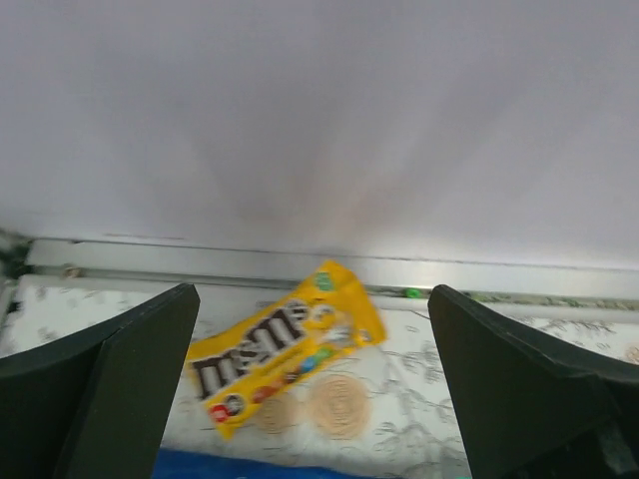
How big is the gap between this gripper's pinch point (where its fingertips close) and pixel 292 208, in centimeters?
7.2

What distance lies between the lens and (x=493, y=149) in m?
0.148

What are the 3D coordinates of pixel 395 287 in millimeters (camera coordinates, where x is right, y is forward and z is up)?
(52, 272, -30)

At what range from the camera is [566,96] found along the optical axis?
11.9 cm

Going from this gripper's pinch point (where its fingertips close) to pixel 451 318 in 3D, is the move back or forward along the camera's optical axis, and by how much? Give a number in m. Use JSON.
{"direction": "back", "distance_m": 0.021}

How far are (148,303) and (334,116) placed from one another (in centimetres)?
8.8

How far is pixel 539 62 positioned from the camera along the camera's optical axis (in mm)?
108

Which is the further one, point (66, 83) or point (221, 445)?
point (221, 445)

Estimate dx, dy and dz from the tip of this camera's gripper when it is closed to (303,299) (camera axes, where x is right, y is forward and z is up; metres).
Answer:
(-0.008, 0.100, -0.016)

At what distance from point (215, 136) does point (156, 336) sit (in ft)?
0.260

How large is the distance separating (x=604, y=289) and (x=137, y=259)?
0.332m

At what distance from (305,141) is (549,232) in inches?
6.05

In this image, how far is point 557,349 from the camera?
85 millimetres

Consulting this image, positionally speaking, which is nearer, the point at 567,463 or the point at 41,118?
the point at 567,463

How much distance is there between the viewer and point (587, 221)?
20.0 centimetres

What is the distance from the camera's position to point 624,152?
0.470 feet

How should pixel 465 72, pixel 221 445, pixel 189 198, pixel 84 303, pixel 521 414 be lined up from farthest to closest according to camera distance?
1. pixel 84 303
2. pixel 221 445
3. pixel 189 198
4. pixel 465 72
5. pixel 521 414

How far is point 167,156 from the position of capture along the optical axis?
0.167m

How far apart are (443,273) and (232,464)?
0.180 m

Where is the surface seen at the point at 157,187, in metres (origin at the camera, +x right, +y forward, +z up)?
(-0.083, 0.195, 0.029)

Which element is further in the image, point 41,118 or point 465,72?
point 41,118

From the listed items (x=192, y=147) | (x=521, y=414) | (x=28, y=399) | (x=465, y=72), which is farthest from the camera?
(x=192, y=147)

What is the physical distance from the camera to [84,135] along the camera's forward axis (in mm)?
156

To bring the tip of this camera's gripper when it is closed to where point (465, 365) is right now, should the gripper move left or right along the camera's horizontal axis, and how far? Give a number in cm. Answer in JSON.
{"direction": "right", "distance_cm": 4.7}

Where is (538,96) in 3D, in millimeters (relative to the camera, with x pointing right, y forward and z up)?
(68, 120, 47)

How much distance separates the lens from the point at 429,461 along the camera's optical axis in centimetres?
22.9

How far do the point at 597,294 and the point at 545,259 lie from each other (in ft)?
0.150
